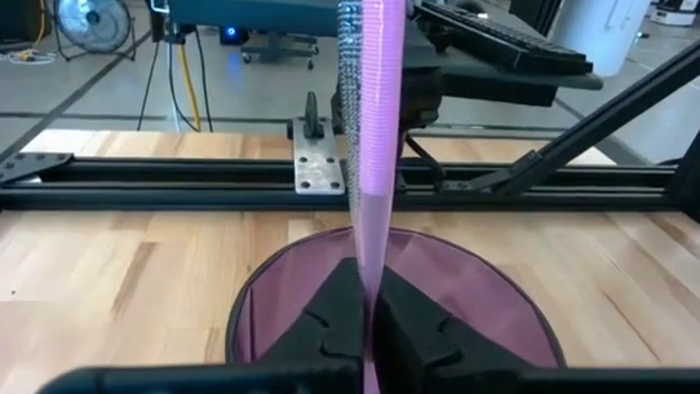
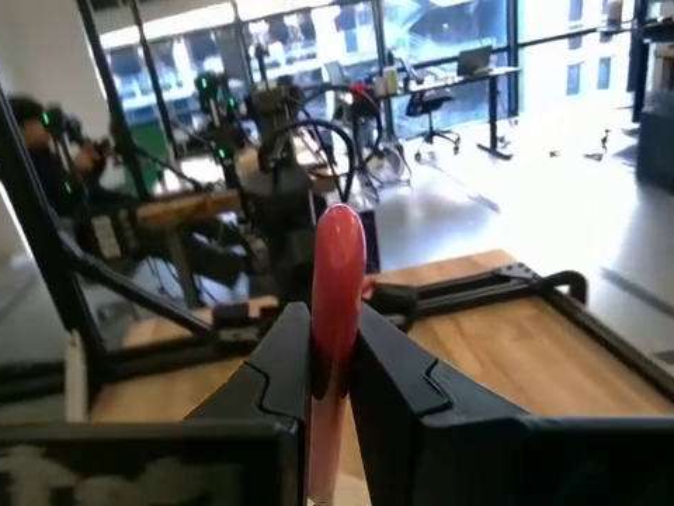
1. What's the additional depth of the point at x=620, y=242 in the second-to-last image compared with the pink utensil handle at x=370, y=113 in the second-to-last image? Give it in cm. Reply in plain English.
The point at x=620, y=242 in the second-to-last image is farther by 34.9cm.
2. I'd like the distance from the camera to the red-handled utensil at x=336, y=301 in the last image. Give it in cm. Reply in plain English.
Estimated at 8.4cm.
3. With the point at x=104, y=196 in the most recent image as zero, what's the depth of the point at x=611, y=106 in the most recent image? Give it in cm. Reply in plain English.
The gap is 272.6cm.
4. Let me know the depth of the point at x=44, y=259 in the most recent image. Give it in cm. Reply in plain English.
I'd estimate 60.3cm.
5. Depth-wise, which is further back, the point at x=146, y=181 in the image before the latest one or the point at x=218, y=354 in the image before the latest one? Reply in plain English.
I think the point at x=146, y=181 in the image before the latest one.
